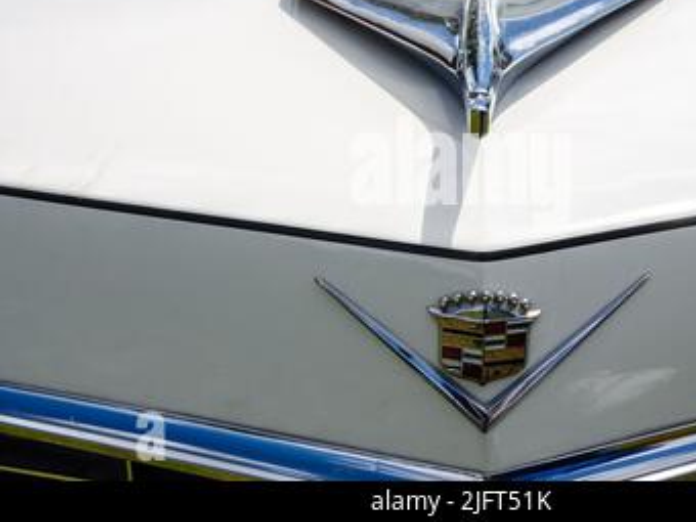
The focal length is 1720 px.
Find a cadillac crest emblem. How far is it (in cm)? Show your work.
Location: (484, 334)
Endpoints: (439, 340), (539, 316)
Size in pixels = √((539 - 439)² + (340 - 316)²) = 103 px
Actual size ≈ 9.6 cm
Distance = focal length × actual size / size in pixels = 1720 × 9.6 / 103 = 160.3 cm
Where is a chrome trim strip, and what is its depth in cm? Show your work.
Location: (459, 392)
Endpoints: (316, 281), (639, 289)
Size in pixels = √((639 - 316)² + (289 - 281)²) = 323 px
Actual size ≈ 30.7 cm
Distance = focal length × actual size / size in pixels = 1720 × 30.7 / 323 = 163.5 cm
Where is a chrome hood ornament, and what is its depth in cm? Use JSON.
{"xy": [482, 17], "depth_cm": 168.9}
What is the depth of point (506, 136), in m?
1.635
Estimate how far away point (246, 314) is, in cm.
160.8
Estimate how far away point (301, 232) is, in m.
1.582
